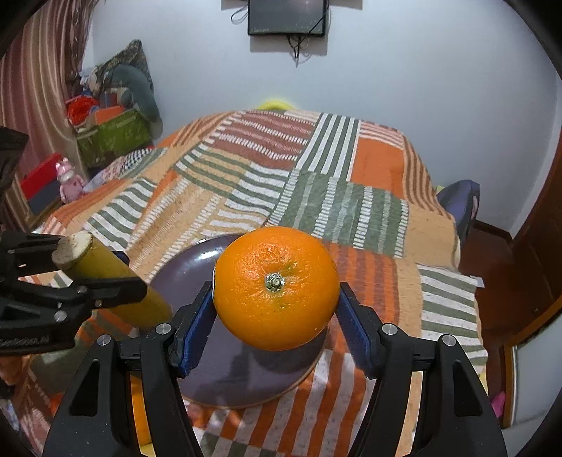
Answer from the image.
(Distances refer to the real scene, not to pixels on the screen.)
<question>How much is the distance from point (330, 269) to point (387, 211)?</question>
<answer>~28.0 cm</answer>
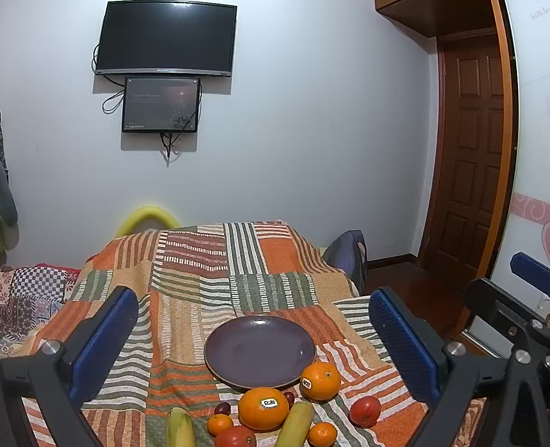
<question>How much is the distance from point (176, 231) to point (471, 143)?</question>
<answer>~206.6 cm</answer>
